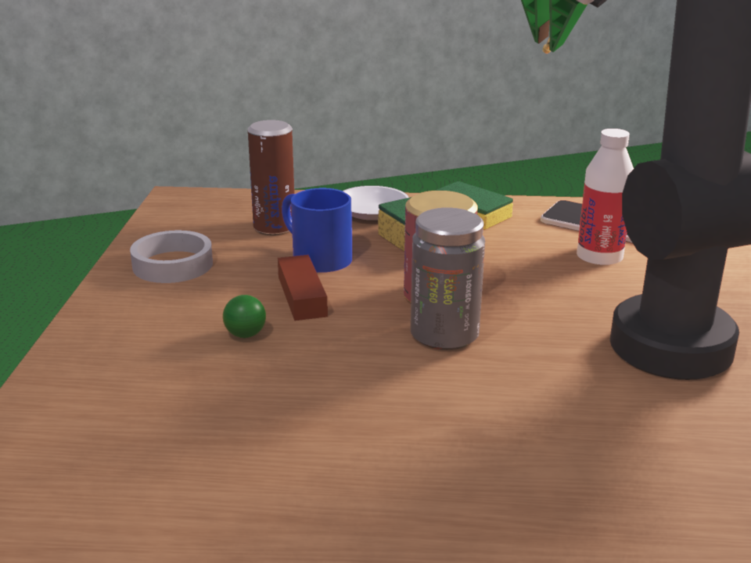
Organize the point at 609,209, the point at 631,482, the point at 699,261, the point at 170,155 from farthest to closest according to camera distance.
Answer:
the point at 170,155 → the point at 609,209 → the point at 699,261 → the point at 631,482

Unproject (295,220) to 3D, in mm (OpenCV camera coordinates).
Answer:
(-90, -68, 1040)

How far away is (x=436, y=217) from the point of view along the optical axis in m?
0.873

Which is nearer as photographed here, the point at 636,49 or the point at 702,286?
the point at 702,286

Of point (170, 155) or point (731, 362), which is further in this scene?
point (170, 155)

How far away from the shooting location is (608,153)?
3.376 ft

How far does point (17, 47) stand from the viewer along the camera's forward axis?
10.182ft

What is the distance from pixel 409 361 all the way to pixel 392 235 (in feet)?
0.884

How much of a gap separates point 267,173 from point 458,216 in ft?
1.036

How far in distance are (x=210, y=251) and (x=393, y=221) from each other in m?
0.219

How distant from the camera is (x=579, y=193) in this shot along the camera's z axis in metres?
3.654

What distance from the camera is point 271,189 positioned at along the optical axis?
1112 millimetres

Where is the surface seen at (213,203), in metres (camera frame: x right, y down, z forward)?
(-0.217, -0.104, 1.237)

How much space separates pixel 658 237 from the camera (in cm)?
81.5

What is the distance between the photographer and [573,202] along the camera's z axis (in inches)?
48.21

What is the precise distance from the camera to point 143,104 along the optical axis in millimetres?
3332

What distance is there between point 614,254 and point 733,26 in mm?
372
